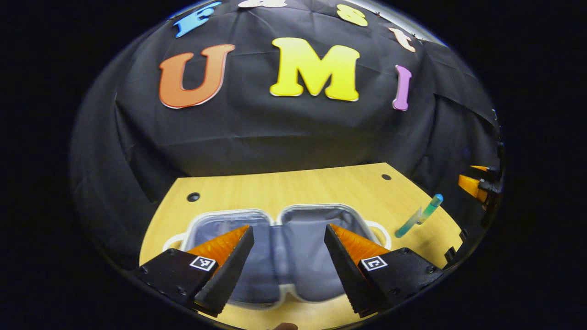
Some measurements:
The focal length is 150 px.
Quick sanity check: the small suitcase at pixel (275, 238) more than 14 cm out from the camera? Return a boolean. Answer: True
Camera distance of the wooden table at pixel (293, 188)? Roughly is fine. Answer: About 50 cm
At what distance from the camera does the point at (254, 61) appear? Roughly is fine. Answer: About 33 cm
Please compare the point at (361, 124) and the point at (174, 116) and say which is nearer to the camera. Answer: The point at (174, 116)
The point at (301, 255) vs the point at (329, 62), which is nearer the lens? Answer: The point at (301, 255)
By how much does the camera's distance to the point at (367, 96) exceed its distance to the point at (357, 230)? Roughly is fine. Answer: About 17 cm
